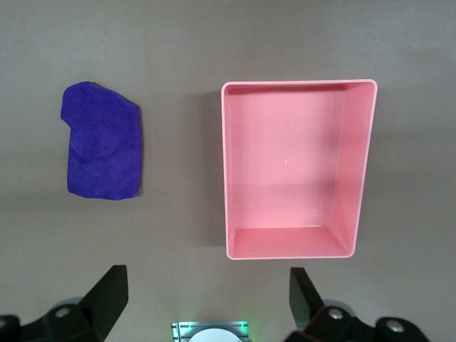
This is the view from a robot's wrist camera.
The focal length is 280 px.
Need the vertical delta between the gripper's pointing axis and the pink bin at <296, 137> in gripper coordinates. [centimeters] 8.4 up
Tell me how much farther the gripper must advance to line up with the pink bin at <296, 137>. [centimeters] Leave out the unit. 39.2
